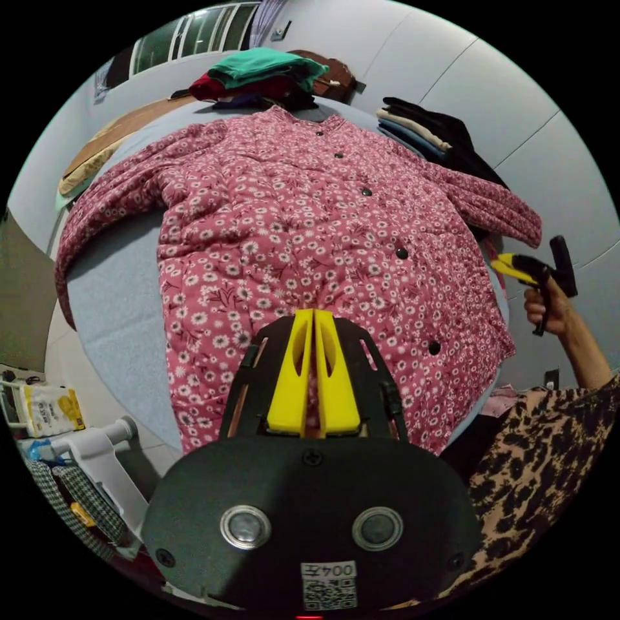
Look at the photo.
point x=420, y=198 depth estimate	31.9 centimeters
point x=346, y=245 depth	21.7 centimeters
nearer item, point x=184, y=276 vs point x=188, y=409	point x=188, y=409
farther target (point x=372, y=233, point x=445, y=176)	point x=445, y=176
